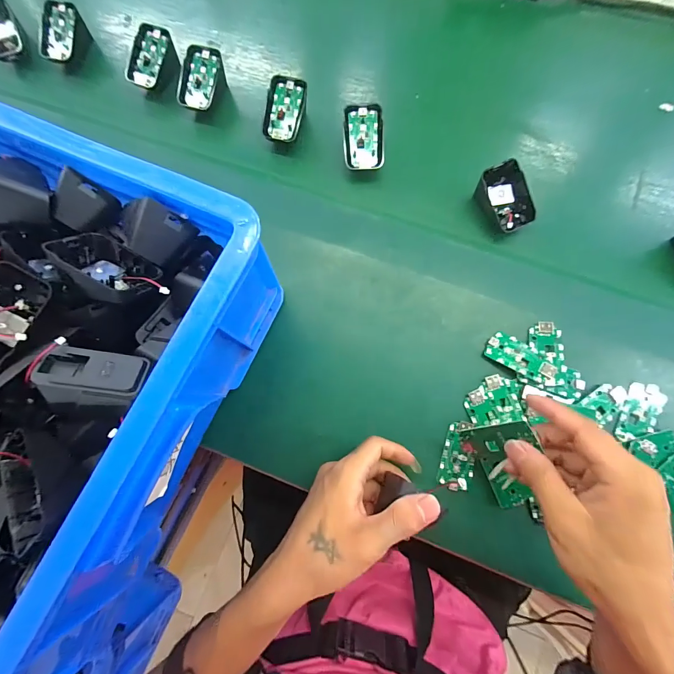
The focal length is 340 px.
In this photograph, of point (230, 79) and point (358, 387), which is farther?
point (230, 79)

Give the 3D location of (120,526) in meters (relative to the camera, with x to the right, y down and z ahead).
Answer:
(-0.139, 0.122, 0.220)

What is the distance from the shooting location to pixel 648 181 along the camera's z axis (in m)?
0.618

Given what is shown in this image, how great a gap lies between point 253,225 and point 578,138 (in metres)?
0.720

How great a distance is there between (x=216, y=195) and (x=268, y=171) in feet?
0.656

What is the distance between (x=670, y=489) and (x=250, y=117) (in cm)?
61.1

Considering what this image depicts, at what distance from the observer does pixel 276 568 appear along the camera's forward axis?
0.247m

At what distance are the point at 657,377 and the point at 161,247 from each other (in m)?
0.462

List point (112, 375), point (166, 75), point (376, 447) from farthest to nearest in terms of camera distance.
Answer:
point (166, 75) > point (376, 447) > point (112, 375)

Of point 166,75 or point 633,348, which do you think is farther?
point 166,75

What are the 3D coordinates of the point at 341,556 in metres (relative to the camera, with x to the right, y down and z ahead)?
(0.003, 0.148, 0.230)

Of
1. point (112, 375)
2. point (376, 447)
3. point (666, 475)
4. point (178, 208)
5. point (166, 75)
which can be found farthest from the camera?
point (166, 75)

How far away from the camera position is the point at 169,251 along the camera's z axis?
0.256 m

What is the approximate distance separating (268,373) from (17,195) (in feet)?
0.773

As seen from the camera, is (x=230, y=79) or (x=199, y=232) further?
(x=230, y=79)

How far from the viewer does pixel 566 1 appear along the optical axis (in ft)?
1.483

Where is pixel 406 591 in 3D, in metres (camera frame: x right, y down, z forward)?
(0.080, 0.294, 0.393)

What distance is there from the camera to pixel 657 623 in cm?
19.6

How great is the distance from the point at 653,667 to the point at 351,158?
0.468 m

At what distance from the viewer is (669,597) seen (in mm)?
194

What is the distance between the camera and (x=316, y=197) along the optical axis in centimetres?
39.7

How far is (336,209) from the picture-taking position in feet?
1.284

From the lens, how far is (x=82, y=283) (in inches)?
9.10
